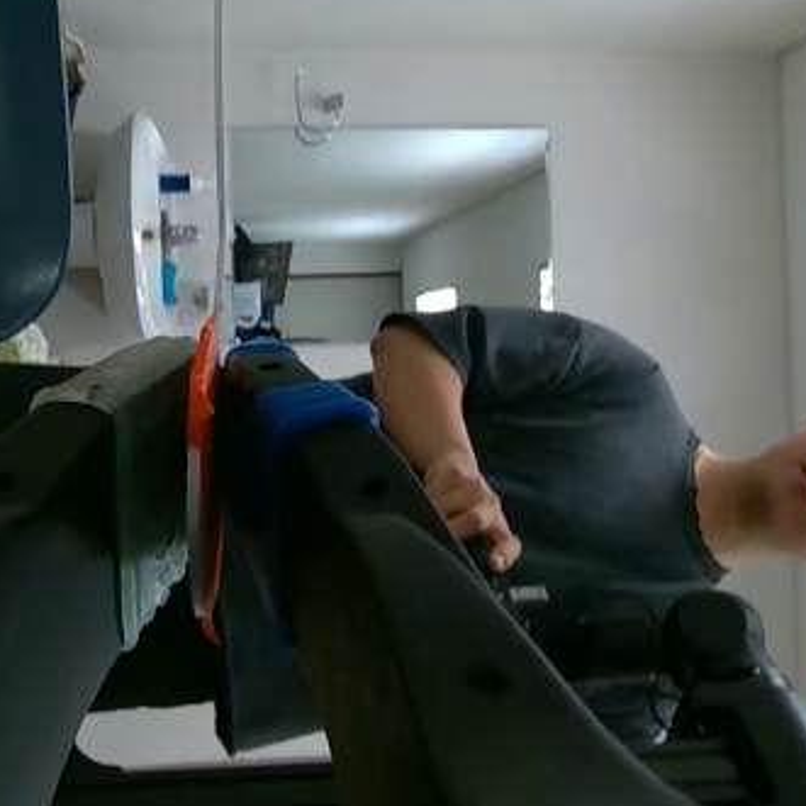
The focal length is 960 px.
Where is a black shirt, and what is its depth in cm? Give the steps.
Location: (580, 434)
Opposite edges: (504, 307), (656, 615)
Size in the image = sqrt((656 - 504)^2 + (615 - 307)^2) = 343 px
Physical size: about 38.3 cm
Distance = focal length * physical size / size in the image = 960 * 38.3 / 343 = 107.2 cm
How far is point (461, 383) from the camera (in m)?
1.064
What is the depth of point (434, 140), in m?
2.701
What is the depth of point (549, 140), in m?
2.677
